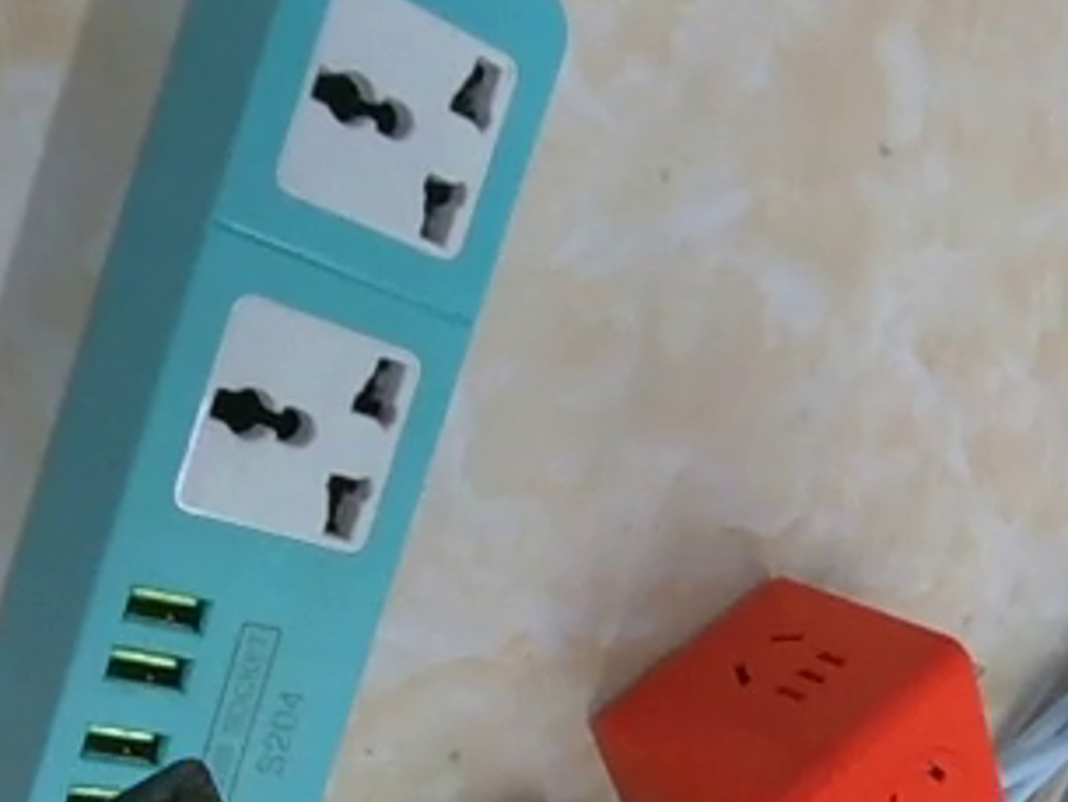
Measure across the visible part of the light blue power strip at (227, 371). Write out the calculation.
Real size ≈ 5.6 cm
Opposite edges: (90, 327), (437, 439)
Size in pixels = sqrt((437 - 90)^2 + (439 - 327)^2) = 365 px
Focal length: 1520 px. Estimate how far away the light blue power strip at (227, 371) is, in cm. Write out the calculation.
Depth = focal length * real size / size in pixels = 1520 * 5.6 / 365 = 23.3 cm
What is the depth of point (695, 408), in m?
0.325
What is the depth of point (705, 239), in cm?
31.5
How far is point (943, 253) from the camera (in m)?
0.364
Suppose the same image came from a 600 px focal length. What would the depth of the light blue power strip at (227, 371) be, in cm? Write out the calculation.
Depth = focal length * real size / size in pixels = 600 * 5.6 / 365 = 9.2 cm
